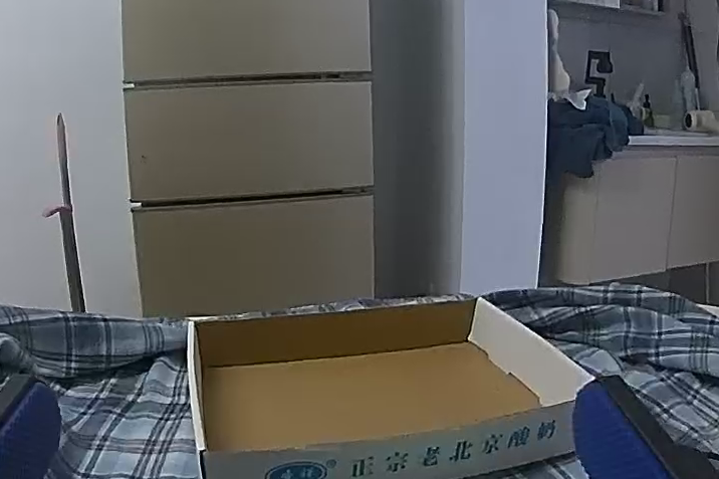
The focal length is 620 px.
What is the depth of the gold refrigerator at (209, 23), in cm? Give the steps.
True size: about 51.5 cm
Opposite edges: (122, 26), (367, 18)
Apparent size = sqrt((367 - 122)^2 + (26 - 18)^2) = 245 px
Depth = focal length * true size / apparent size = 620 * 51.5 / 245 = 130.3 cm
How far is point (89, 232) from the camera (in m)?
1.703
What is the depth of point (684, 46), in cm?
203.5
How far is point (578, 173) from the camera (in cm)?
152.3
